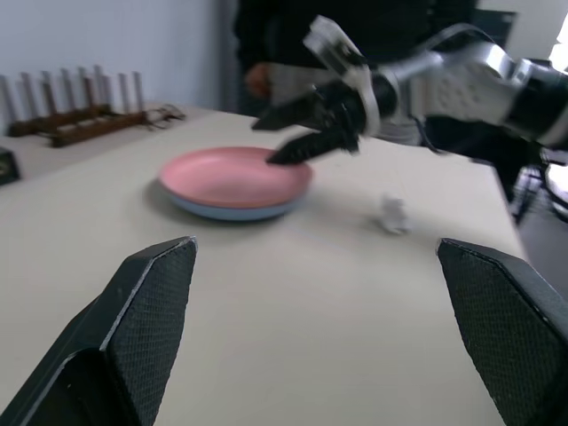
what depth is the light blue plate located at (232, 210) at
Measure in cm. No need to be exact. 37 centimeters
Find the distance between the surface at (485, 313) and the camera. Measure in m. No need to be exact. 0.08 meters
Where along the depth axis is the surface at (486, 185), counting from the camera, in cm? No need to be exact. 56 centimeters
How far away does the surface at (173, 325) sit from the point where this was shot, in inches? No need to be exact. 3 inches
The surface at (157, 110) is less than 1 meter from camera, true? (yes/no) Yes
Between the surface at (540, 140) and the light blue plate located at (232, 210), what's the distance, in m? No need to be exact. 0.31 meters
